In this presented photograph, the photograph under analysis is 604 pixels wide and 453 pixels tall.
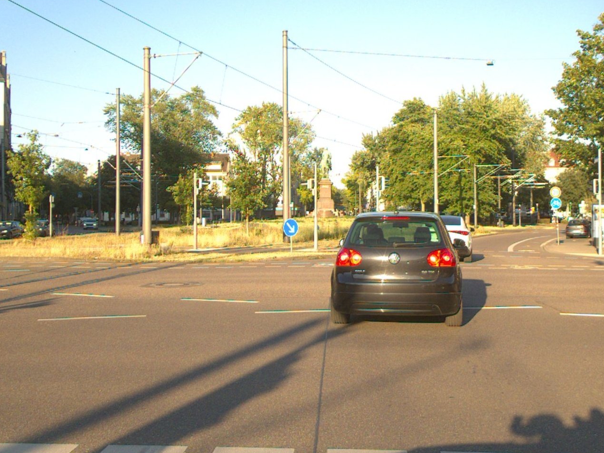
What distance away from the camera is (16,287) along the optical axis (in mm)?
16084

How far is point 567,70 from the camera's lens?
4913 centimetres

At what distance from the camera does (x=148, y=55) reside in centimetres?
2804

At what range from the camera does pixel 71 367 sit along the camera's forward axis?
24.6 ft

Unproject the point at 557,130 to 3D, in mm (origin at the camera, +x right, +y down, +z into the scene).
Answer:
(17565, -6253, 51969)

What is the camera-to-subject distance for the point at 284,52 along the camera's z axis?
4269cm

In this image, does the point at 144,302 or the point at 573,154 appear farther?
the point at 573,154

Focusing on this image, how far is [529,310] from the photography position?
37.0 ft

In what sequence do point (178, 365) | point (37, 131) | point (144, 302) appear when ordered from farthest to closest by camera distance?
point (37, 131) → point (144, 302) → point (178, 365)

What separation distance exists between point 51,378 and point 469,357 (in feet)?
13.4

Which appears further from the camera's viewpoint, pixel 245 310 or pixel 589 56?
pixel 589 56

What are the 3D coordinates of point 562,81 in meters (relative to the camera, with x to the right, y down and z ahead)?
(17.27, -9.18, 50.07)

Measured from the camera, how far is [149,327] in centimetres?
1016

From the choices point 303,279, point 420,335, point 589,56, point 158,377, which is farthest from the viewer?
point 589,56

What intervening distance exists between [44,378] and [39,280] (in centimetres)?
1136

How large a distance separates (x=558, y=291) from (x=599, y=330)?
4.62 m

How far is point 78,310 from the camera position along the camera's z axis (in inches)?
476

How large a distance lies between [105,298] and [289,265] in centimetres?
908

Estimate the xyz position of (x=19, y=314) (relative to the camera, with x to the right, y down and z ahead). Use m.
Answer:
(-4.32, 1.28, 11.92)

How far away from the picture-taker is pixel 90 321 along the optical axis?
1074cm

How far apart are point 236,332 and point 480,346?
2976mm

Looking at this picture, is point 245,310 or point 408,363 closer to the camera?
point 408,363

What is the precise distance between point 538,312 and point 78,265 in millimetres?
15918
